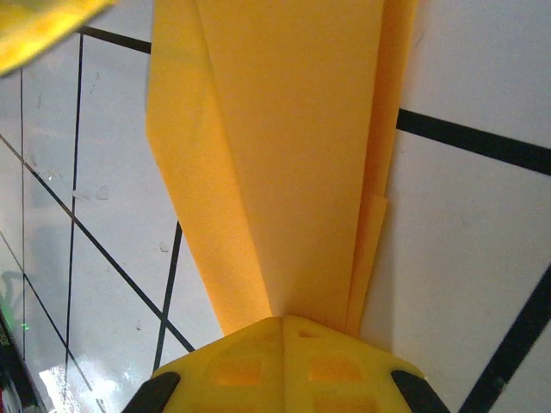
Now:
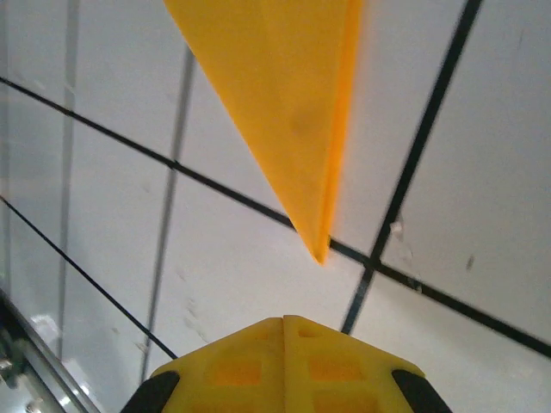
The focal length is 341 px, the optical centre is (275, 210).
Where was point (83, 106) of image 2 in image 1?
[85, 216]
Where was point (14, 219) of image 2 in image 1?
[29, 291]
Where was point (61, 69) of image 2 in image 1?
[67, 172]
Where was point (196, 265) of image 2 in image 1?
out of view
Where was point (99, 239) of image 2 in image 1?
[97, 352]
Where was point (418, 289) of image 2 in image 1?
out of view
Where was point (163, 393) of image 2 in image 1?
on the gripper
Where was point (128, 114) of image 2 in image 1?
[123, 245]
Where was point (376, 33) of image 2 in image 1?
[395, 287]
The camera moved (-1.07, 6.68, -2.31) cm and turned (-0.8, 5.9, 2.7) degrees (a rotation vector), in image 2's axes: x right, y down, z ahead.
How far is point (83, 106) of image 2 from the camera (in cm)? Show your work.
In image 1: (85, 216)
Lens distortion: small
Without the rotation = (85, 216) rotated by (0.8, -5.9, -2.7) degrees = (37, 222)
Parallax in y = 222 - 106 = 116 px
Pixels from centre = 222 - 210 = 12 px
Depth = (focal length × move down - pixels from centre × move ahead) / parallax = (341 × 6.68 - 12 × (-2.31)) / 116 = (2277.88 - (-27.72)) / 116 = 2305.6 / 116 = 19.9 cm
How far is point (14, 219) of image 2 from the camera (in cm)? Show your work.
In image 1: (29, 291)
Lens distortion: small
Without the rotation = (29, 291) rotated by (0.8, -5.9, -2.7) degrees = (-23, 306)
Parallax in y = 306 - 219 = 87 px
Pixels from centre = 306 - 210 = 96 px
Depth = (focal length × move down - pixels from centre × move ahead) / parallax = (341 × 6.68 - 96 × (-2.31)) / 87 = (2277.88 - (-221.76)) / 87 = 2499.64 / 87 = 28.7 cm
